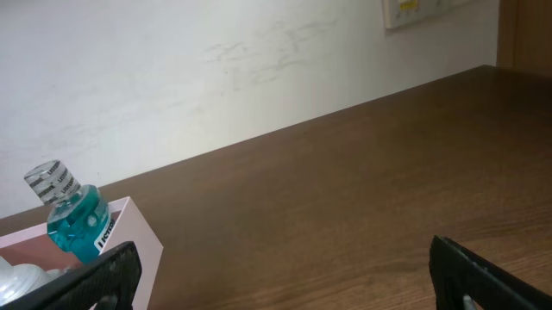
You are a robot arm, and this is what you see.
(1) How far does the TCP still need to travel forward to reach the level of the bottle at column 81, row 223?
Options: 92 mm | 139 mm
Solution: 139 mm
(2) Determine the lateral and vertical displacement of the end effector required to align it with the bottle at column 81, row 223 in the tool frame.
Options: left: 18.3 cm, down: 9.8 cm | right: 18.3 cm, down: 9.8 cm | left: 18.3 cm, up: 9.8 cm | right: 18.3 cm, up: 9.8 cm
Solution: left: 18.3 cm, down: 9.8 cm
